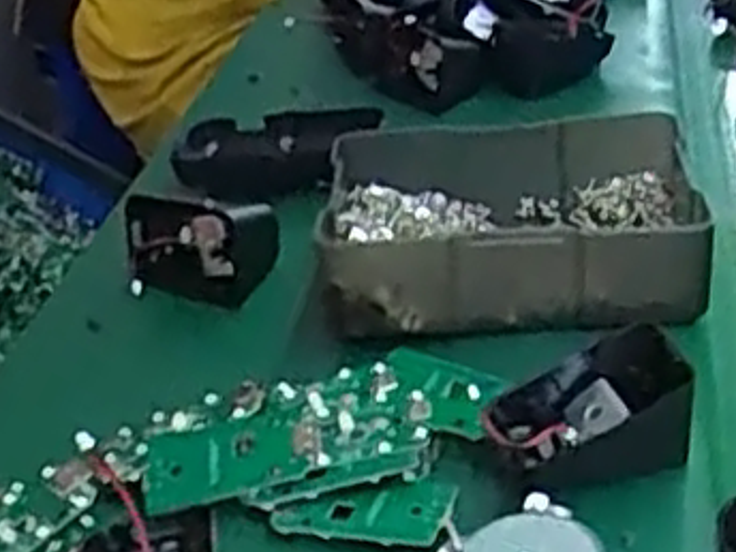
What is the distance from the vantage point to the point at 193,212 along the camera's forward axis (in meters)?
0.599

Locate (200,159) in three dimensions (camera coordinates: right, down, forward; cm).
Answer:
(-8.7, -6.2, 68.6)

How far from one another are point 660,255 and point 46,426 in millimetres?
285

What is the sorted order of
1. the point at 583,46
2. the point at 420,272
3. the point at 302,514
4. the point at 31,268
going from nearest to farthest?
1. the point at 302,514
2. the point at 420,272
3. the point at 583,46
4. the point at 31,268

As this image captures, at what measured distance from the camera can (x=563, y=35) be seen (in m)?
0.758

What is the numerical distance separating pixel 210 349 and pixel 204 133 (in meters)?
0.168

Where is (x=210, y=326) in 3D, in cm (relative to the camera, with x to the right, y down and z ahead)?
(-6.9, 2.2, 58.4)

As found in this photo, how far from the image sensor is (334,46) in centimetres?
84.2

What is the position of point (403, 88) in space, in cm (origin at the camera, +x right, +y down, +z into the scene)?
(2.2, -11.1, 75.9)

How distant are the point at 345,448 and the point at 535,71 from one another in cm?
34.8

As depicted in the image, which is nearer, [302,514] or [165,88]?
[302,514]

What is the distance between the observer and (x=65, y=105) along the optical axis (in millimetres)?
1825

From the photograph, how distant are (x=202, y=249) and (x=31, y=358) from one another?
0.090 metres

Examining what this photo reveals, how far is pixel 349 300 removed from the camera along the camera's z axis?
0.528 metres

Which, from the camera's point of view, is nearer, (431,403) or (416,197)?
(431,403)

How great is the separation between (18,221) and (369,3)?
0.508 metres

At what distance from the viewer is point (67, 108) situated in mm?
1832

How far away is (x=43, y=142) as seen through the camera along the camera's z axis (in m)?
1.289

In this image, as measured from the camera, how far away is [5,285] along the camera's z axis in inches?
42.18

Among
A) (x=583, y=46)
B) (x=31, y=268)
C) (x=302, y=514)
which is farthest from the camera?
(x=31, y=268)

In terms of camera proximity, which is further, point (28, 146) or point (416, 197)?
point (28, 146)

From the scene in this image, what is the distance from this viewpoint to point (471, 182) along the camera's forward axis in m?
0.602

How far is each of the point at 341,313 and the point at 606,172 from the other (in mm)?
148
